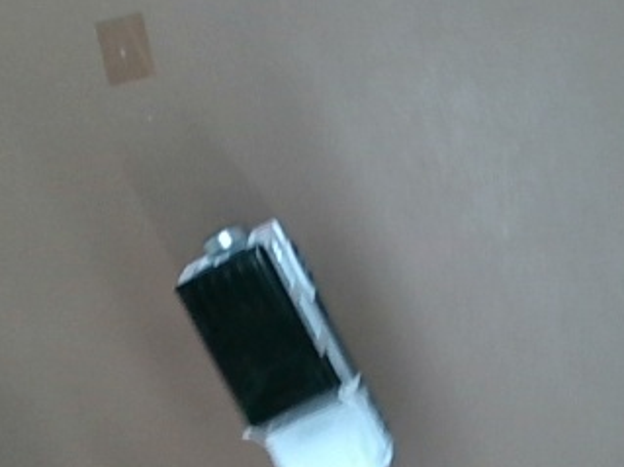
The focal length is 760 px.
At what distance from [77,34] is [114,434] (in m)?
0.193

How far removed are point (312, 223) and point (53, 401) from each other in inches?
6.20

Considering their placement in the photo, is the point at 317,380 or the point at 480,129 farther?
the point at 480,129

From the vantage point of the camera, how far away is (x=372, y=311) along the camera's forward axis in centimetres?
35.6

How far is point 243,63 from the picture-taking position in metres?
0.355

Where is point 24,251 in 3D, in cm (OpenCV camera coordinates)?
(-14.0, 0.9, 36.9)

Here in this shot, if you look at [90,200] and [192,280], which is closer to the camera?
[192,280]

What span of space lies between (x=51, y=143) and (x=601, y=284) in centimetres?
26.4

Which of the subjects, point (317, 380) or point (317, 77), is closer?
point (317, 380)

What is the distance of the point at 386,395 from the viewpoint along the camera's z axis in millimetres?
357

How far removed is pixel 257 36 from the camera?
0.354 metres

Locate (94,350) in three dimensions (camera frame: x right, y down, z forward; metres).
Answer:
(-0.107, 0.058, 0.368)

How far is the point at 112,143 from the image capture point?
36.3cm

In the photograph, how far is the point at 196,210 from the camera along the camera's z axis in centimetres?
36.1

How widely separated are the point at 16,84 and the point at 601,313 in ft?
0.959

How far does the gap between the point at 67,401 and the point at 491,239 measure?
0.725 feet

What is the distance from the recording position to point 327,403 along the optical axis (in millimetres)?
323

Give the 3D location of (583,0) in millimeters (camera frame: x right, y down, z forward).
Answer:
(117, -99, 341)

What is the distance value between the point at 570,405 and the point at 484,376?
0.139 ft

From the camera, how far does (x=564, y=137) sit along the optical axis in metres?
0.344

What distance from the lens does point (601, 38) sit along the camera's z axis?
341 mm
